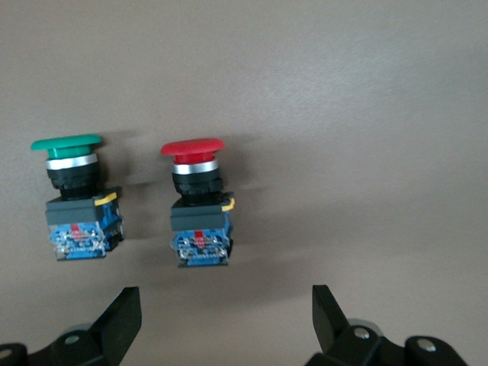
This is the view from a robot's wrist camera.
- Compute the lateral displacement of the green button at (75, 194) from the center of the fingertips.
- left: 98 mm
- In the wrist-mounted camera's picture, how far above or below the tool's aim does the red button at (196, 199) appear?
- up: 47 mm
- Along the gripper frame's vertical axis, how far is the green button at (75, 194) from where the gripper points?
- up: 50 mm
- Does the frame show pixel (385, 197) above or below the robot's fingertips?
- above
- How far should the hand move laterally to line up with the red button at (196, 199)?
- left: 20 mm
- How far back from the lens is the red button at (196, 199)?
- about 186 mm
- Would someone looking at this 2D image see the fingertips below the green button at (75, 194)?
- yes
